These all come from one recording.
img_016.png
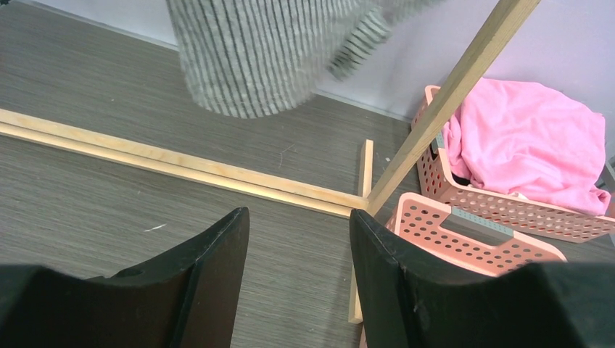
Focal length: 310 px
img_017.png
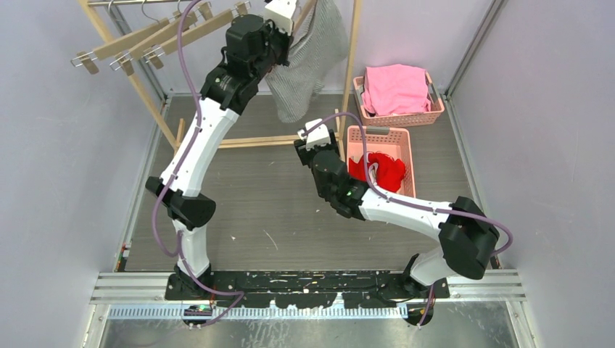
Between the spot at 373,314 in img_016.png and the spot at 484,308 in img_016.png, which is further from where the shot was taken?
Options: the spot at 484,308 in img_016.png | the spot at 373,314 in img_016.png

the spot at 373,314 in img_016.png

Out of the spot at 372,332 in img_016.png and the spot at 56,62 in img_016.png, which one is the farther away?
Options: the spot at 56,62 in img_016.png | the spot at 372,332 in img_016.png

the spot at 56,62 in img_016.png

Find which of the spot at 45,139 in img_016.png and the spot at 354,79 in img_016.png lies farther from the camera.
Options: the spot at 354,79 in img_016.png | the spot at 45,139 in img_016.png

the spot at 354,79 in img_016.png

